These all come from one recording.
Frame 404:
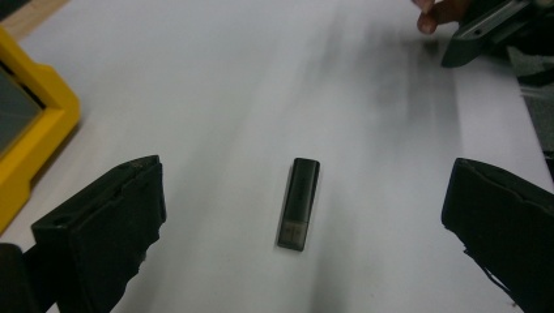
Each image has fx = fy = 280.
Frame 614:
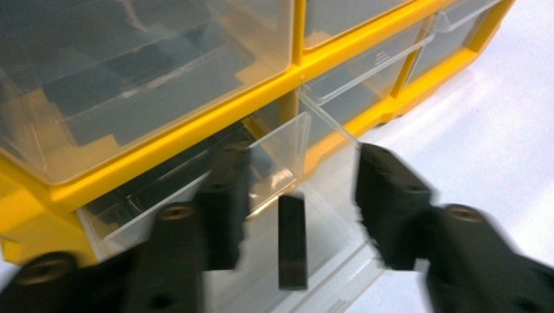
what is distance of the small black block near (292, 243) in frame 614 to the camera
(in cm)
17cm
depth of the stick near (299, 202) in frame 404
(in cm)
18cm
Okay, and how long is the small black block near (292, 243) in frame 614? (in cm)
6cm
